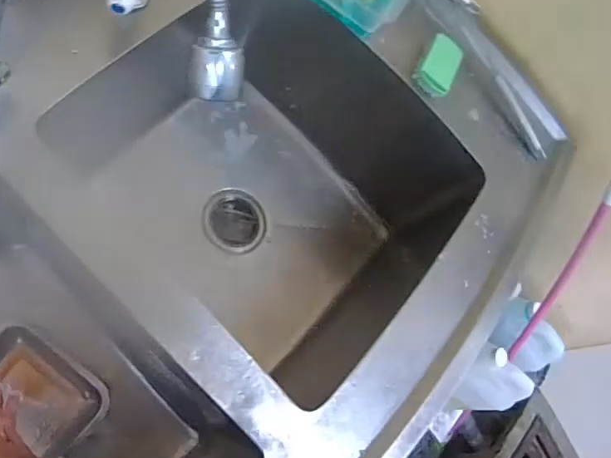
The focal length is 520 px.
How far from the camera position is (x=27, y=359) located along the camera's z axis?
0.685m

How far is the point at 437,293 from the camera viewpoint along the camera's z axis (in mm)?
636

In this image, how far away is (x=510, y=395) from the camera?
1.037 meters

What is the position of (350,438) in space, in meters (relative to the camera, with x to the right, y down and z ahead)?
(0.061, 0.226, 0.540)

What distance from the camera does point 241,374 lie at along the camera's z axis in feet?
1.709

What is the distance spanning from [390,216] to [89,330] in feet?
1.777

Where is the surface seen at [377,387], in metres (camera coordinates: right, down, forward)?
(0.089, 0.173, 0.566)

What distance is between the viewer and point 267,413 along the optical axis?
519 millimetres

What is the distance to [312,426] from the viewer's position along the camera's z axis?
0.530 meters

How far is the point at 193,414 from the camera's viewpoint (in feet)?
2.410

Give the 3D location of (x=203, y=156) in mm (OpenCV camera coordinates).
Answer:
(-176, -129, 896)

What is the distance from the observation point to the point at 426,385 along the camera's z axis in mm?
588

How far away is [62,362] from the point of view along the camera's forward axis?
2.300 feet
